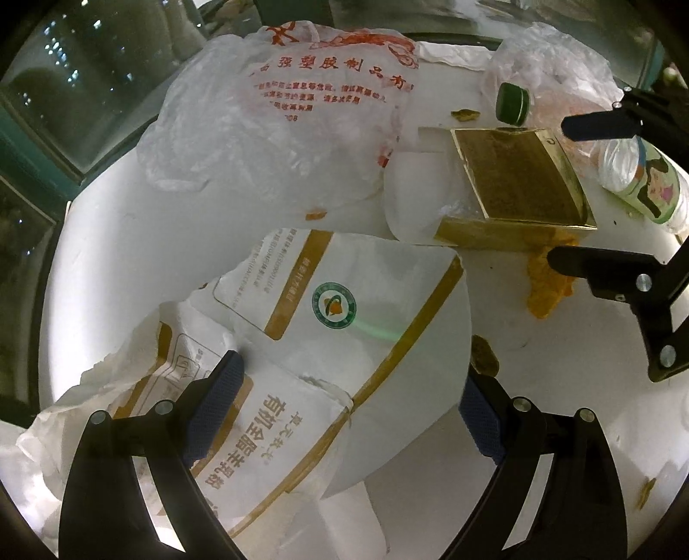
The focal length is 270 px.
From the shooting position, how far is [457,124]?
168 mm

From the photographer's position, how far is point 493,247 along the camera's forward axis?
0.13m

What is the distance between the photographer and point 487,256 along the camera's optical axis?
130 mm

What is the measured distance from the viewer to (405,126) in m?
0.17

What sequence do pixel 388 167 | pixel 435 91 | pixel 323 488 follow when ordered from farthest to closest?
pixel 435 91
pixel 388 167
pixel 323 488

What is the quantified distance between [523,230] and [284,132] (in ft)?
0.42

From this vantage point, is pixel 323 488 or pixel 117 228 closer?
pixel 323 488

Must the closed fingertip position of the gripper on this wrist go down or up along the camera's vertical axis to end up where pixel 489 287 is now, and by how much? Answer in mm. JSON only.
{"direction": "up", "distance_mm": 31}

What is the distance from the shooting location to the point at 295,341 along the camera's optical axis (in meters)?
0.11

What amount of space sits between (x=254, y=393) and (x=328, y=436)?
4.0 cm

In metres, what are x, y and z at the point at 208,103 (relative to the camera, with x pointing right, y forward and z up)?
(-0.078, 0.116, 0.103)

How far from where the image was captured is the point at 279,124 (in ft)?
0.38

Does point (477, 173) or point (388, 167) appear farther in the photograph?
point (388, 167)

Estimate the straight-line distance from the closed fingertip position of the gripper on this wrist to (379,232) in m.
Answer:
0.07

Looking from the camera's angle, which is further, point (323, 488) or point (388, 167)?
point (388, 167)

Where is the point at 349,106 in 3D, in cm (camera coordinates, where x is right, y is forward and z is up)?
(0.4, 11.4, 8.8)

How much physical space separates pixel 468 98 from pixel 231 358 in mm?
267

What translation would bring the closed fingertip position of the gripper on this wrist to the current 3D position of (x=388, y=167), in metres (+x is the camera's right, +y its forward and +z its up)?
(0.030, 0.030, 0.108)

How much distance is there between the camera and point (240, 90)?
108 mm

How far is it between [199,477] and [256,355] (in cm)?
8.7

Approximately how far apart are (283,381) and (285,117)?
0.13 meters

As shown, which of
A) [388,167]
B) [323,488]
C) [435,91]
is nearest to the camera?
[323,488]

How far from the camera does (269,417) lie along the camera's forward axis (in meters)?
0.11

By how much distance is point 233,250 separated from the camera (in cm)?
15.9

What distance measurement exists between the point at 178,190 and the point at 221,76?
0.12 m

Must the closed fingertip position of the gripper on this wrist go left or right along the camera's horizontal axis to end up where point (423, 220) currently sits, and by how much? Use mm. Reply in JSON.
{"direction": "right", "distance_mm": 46}

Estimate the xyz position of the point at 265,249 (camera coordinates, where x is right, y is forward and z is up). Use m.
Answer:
(-0.032, 0.106, 0.012)
